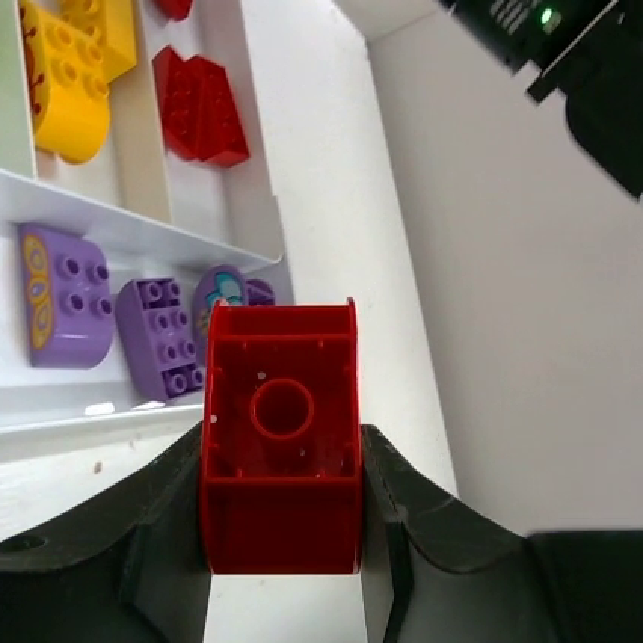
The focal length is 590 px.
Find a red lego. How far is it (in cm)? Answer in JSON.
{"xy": [281, 489], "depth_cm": 11.6}
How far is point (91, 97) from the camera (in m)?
0.26
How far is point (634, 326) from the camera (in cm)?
70.4
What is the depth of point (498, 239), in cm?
77.4
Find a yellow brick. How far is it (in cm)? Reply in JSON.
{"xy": [107, 21], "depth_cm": 28.7}
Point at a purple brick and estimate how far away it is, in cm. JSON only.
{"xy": [64, 267], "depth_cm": 24.9}
